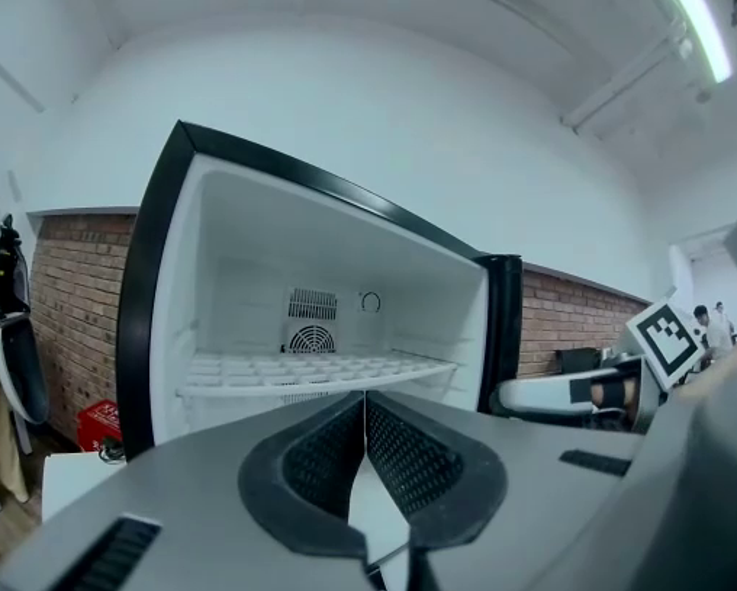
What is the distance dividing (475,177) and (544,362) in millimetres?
1081

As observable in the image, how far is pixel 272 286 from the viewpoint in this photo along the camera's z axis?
323mm

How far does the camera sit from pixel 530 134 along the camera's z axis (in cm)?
98.9

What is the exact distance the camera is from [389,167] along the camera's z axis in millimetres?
788

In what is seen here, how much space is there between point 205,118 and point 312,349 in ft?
3.341

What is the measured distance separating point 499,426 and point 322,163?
0.881 m

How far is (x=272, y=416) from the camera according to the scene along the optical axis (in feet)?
0.257

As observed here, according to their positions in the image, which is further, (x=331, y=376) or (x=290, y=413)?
(x=331, y=376)

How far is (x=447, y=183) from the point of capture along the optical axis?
0.838 m

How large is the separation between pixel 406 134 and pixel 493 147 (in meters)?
0.500

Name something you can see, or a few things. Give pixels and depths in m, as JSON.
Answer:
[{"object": "round fan grille", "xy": [309, 341], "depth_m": 0.353}, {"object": "open fridge", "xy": [322, 282], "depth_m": 0.376}]

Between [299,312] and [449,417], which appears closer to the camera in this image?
[449,417]

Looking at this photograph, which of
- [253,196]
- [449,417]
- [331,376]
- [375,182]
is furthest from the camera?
[375,182]

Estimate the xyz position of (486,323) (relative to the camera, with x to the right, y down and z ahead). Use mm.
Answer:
(180, 43, 311)

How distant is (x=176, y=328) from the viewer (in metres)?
0.121

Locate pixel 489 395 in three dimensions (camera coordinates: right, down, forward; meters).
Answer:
(0.184, 0.153, 0.294)

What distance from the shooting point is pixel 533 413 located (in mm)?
138

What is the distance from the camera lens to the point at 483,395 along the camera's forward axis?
298mm
